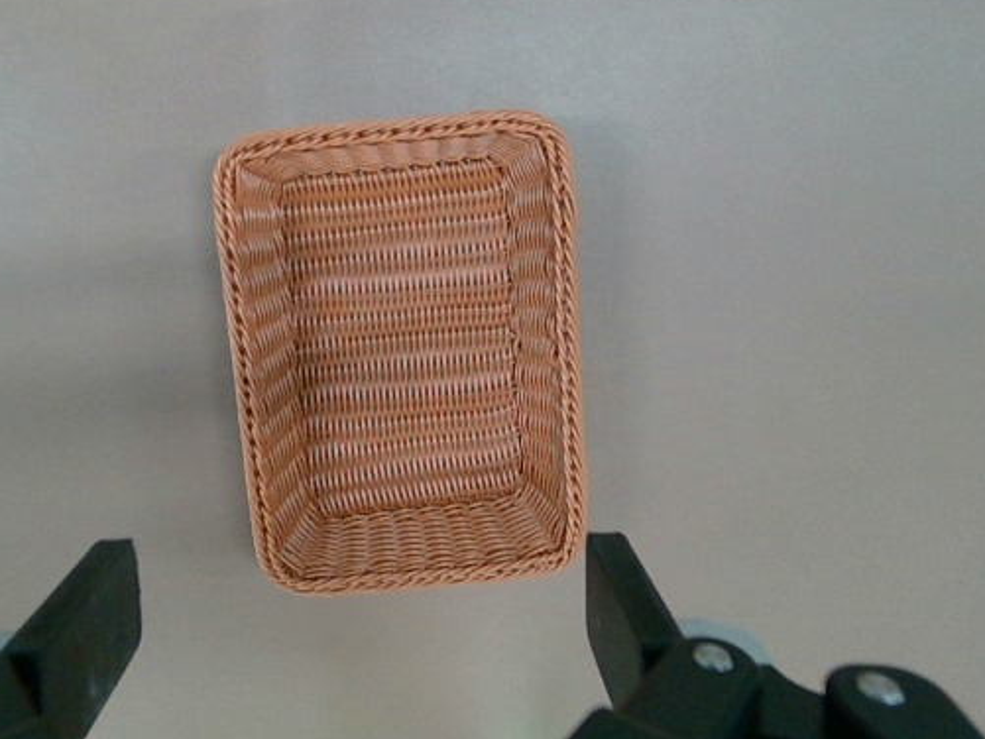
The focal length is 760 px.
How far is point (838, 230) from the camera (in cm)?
58.6
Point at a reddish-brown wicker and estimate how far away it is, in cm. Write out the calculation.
Position in the image: (398, 254)
Endpoints: (387, 123), (429, 585)
Apparent span = √((429 − 387)² + (585 − 123)²) = 464 px
Actual span ≈ 33.9 cm
Distance from the camera = focal length × actual span / apparent span = 760 × 33.9 / 464 = 55.5 cm
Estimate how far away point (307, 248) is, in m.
0.58
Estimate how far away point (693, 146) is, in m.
0.58
